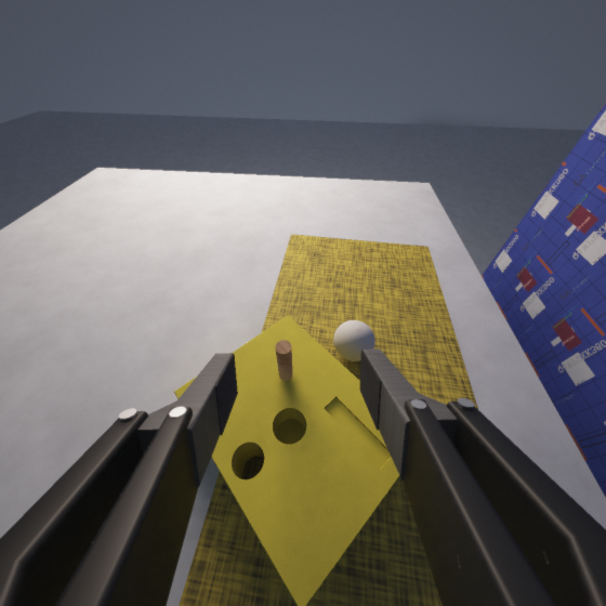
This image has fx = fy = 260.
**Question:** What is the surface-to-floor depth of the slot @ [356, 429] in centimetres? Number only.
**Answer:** 0.3

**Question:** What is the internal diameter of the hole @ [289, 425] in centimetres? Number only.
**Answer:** 2.5

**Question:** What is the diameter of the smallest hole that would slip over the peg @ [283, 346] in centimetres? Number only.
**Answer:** 1.2

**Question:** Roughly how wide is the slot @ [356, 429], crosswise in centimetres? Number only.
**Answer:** 1.4

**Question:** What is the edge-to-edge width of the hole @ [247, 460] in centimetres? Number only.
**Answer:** 2.2

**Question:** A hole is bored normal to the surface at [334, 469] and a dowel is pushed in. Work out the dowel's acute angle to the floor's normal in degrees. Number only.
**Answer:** 0

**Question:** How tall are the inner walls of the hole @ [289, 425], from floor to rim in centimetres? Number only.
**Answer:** 2.6

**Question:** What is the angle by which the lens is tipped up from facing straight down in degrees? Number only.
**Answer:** 42

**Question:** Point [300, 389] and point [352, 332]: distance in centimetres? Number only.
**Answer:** 7.8

